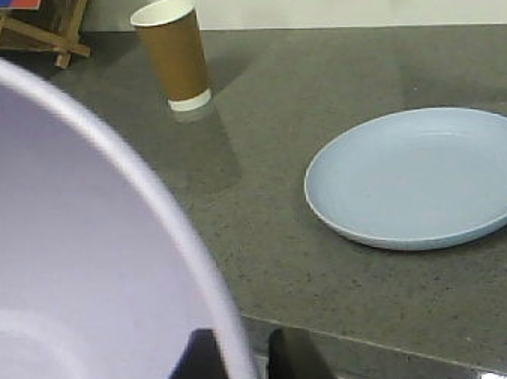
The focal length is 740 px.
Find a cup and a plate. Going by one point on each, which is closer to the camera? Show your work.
Cup: at (168, 27), depth ~ 93.1 cm
Plate: at (431, 177), depth ~ 73.2 cm
Comparison: 73.2 < 93.1
Answer: plate
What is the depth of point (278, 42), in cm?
114.0
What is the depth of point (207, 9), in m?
1.237
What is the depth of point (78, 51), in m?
1.266
